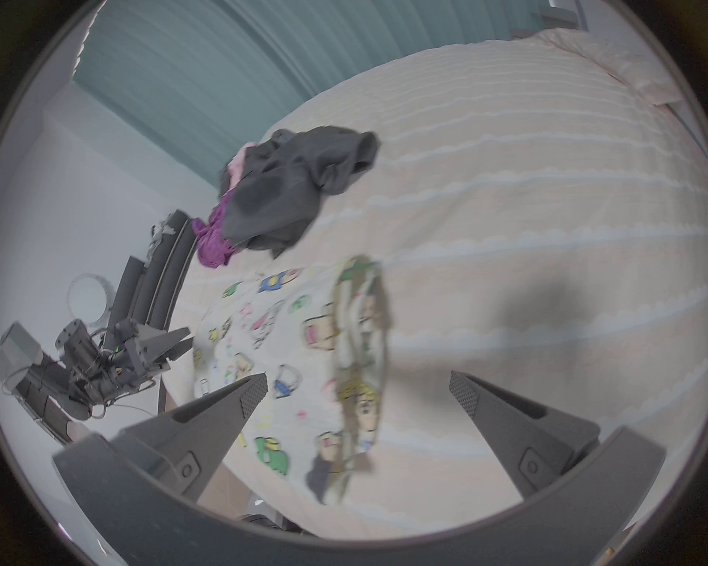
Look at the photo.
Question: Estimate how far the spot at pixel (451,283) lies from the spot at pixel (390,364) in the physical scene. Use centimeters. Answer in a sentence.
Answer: distance from the spot at pixel (390,364) to the spot at pixel (451,283) is roughly 8.3 cm

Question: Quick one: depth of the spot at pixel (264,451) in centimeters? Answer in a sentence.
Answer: In camera coordinates, the spot at pixel (264,451) has a depth of 12.4 cm.

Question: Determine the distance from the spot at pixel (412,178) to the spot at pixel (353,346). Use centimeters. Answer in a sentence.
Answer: A string stretched from the spot at pixel (412,178) to the spot at pixel (353,346) would measure 20.0 cm.

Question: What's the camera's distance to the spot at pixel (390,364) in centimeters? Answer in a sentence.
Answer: From the lens, the spot at pixel (390,364) is about 14.6 cm away.

